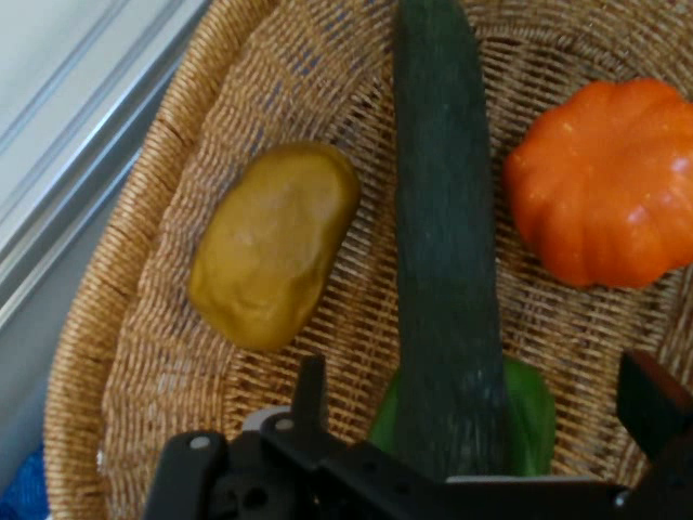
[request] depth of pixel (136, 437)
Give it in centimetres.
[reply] About 27.3 centimetres.
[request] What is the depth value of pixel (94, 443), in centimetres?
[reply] About 25.3 centimetres.
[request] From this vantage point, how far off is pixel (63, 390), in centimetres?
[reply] About 24.3 centimetres.
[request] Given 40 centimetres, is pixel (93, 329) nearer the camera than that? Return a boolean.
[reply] True
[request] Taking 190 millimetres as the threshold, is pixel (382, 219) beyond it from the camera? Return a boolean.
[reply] True
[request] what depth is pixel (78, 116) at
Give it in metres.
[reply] About 0.390 metres.
